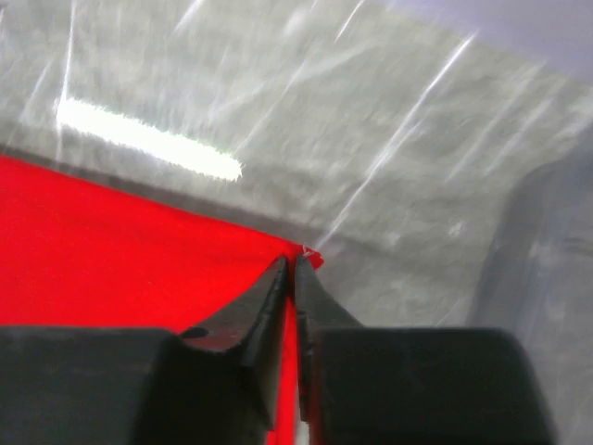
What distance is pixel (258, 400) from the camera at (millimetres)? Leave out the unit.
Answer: 63
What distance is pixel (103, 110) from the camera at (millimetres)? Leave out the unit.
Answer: 228
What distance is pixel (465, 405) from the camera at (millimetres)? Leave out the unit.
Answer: 30
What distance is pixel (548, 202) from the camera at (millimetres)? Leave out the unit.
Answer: 230
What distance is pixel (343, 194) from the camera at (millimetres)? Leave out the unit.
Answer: 232
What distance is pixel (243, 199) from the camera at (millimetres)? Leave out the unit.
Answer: 232
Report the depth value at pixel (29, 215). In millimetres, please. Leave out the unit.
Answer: 229
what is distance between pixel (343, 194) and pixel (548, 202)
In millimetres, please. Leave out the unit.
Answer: 132
